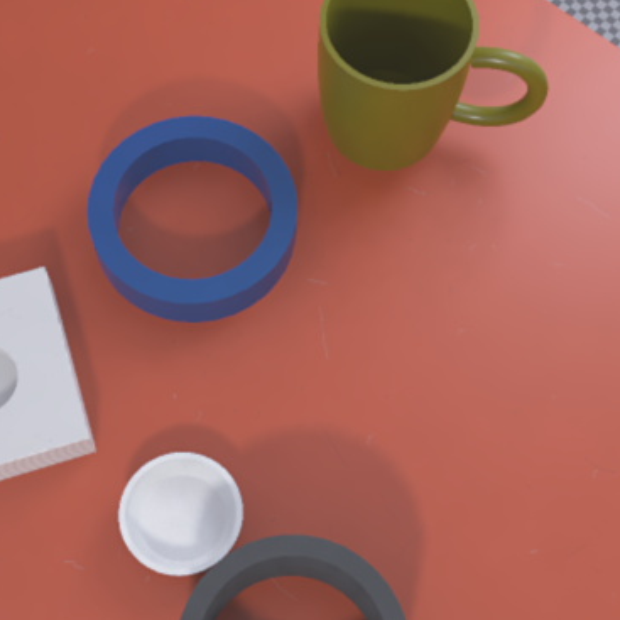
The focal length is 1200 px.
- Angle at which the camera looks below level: 68°
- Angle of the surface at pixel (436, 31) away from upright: 3°
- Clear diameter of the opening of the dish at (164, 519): 5 cm
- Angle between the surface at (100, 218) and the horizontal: 0°
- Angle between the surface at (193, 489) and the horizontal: 0°
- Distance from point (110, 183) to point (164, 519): 16 cm
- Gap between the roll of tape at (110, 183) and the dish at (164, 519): 7 cm
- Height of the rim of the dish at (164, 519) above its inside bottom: 1 cm
